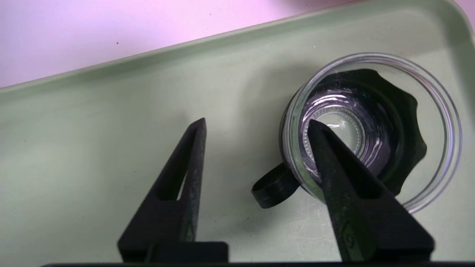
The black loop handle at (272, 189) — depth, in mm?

That's 123 millimeters.

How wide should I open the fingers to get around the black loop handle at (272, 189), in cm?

My estimate is 1.8 centimeters.

